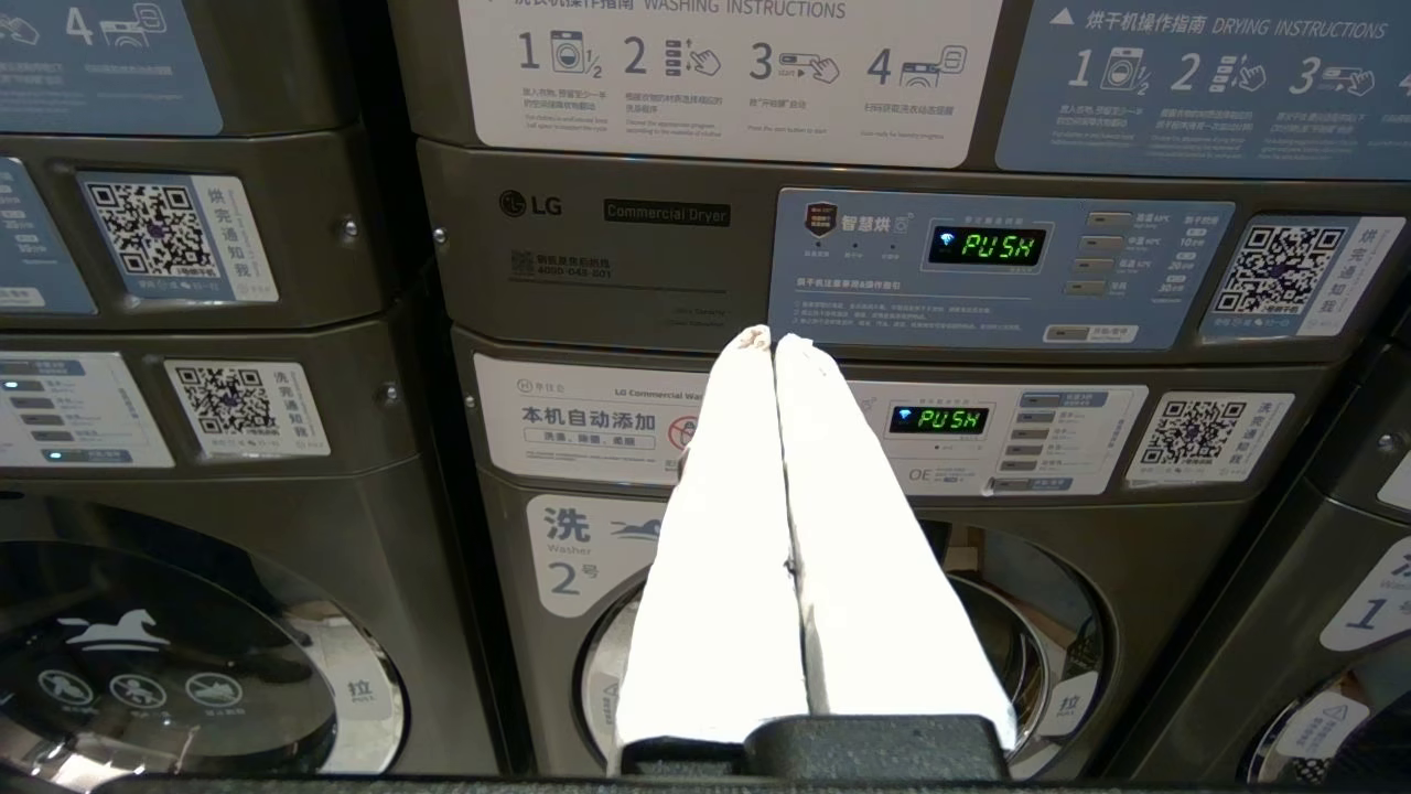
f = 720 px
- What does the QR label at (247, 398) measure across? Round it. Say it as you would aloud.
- ten centimetres
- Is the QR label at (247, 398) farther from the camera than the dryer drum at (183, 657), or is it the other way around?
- the dryer drum
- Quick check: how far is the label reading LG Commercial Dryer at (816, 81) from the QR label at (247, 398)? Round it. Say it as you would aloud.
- forty-six centimetres
